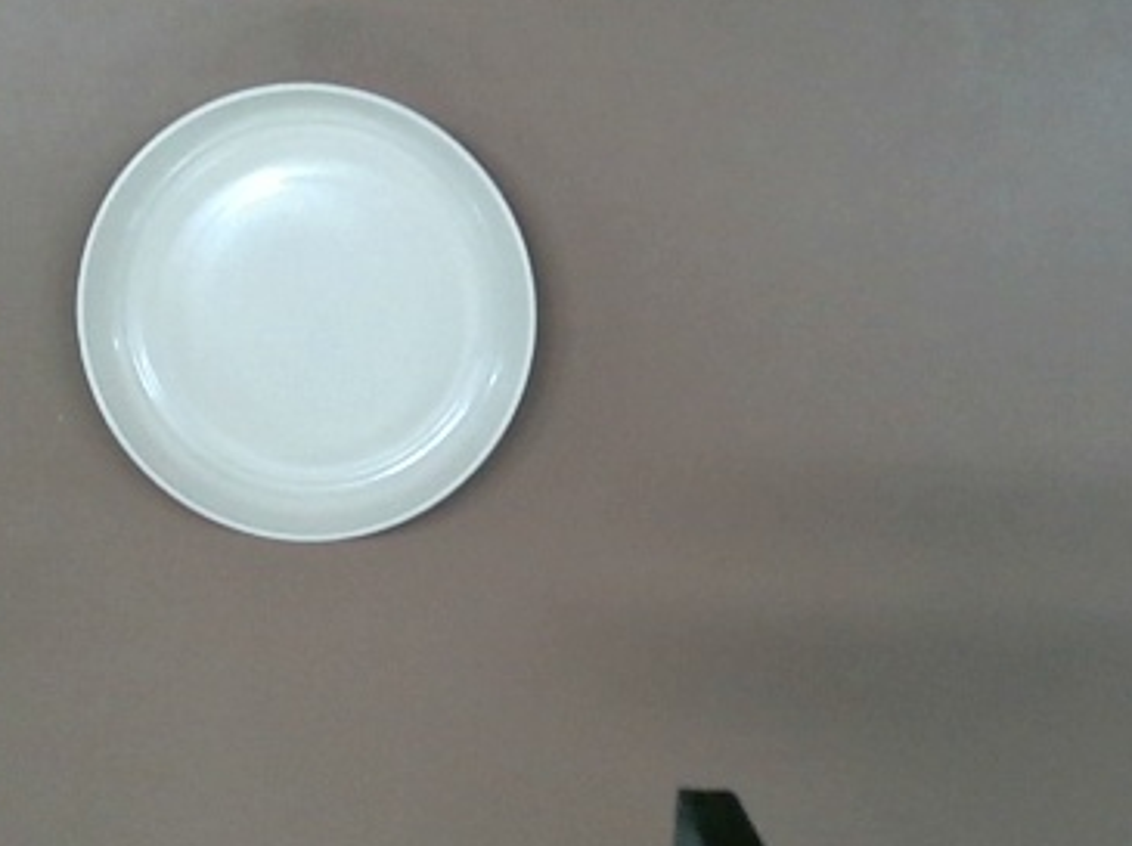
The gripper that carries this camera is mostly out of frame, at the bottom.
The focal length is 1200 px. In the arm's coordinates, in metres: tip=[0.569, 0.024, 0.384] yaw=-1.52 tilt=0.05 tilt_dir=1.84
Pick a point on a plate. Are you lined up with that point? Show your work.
Plate: pixel (302, 268)
Where the gripper would land: (422, 405)
Offset right in the picture ≈ -0.052 m
Offset up in the picture ≈ 0.062 m
Picture right, in the arm's axes = (cos(yaw), sin(yaw)) = (cos(-1.52), sin(-1.52)) = (0.051, -0.999)
Picture up, in the arm's axes = (-sin(yaw), cos(yaw)) = (0.999, 0.051)
Move = offset right × picture right + offset up × picture up = -0.052 × (0.051, -0.999) + 0.062 × (0.999, 0.051) = (0.059, 0.055) m
Goal = tip + move = (0.569, 0.024) + (0.059, 0.055) = (0.628, 0.079) m
Length of the move = √(0.059² + 0.055²) = 0.081 m
Lined up (within 0.02 m)? 0.081 ≥ 0.02, so no
